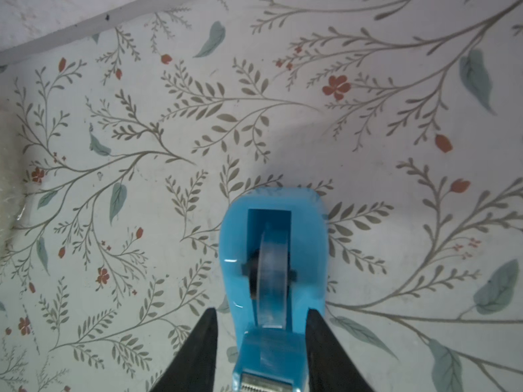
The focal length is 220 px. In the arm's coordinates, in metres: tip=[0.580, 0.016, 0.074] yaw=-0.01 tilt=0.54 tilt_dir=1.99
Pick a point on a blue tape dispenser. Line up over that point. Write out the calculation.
Blue tape dispenser: at (273, 236)
Where the gripper would land: (267, 312)
Offset right in the image ≈ 0.002 m
Offset up in the image ≈ 0.033 m
Image right, in the arm's axes = (cos(yaw), sin(yaw)) = (cos(-0.01), sin(-0.01)) = (1.000, -0.010)
Image up, in the arm's axes = (-sin(yaw), cos(yaw)) = (0.010, 1.000)
Move = offset right × image right + offset up × image up = 0.002 × (1.000, -0.010) + 0.033 × (0.010, 1.000) = (0.002, 0.033) m
Target = tip + move = (0.580, 0.016) + (0.002, 0.033) = (0.582, 0.049) m
Distance to move = √(0.002² + 0.033²) = 0.033 m
Lined up already (within 0.02 m)? 0.033 ≥ 0.02, so no
